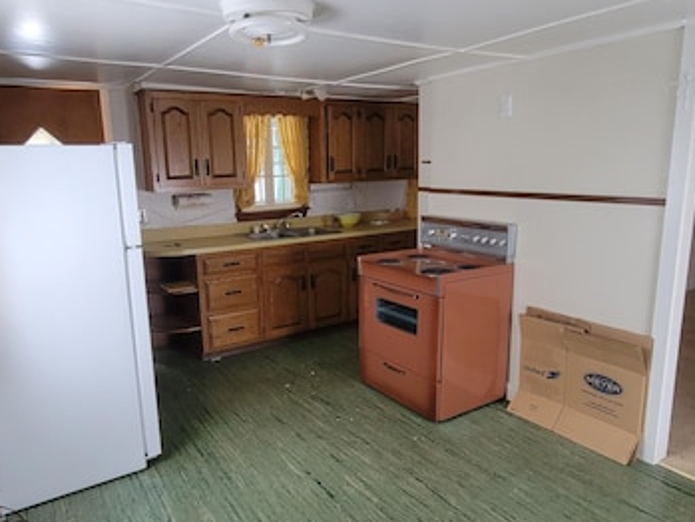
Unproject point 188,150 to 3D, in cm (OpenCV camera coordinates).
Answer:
(-119, -82, 394)

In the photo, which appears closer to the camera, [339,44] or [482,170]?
[339,44]

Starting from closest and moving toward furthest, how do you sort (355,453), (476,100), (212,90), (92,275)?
(92,275)
(355,453)
(476,100)
(212,90)

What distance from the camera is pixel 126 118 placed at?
3.98 m

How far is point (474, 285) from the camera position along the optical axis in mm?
2994

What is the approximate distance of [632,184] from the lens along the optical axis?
8.35 ft

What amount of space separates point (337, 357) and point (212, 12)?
2.68 meters

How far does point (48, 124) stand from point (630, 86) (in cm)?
364

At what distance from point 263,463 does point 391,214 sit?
3265 mm

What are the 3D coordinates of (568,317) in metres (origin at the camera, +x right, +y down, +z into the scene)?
(1.20, 0.31, 2.91)

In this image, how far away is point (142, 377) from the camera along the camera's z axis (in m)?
2.53

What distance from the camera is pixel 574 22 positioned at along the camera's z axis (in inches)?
88.0

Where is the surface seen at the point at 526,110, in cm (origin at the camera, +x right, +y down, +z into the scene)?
(99, -83, 297)

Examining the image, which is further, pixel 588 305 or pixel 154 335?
pixel 154 335

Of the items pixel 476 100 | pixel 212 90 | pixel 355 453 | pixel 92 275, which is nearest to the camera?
pixel 92 275

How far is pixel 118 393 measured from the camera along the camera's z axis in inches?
96.4

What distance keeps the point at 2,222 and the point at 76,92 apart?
2.09 metres

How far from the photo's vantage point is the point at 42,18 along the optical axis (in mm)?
2021

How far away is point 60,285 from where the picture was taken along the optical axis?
2.23m

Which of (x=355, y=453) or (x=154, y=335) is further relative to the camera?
(x=154, y=335)

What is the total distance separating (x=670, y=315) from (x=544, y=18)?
144 cm

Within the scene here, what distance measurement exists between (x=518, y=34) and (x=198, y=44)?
148cm

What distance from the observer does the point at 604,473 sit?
254cm
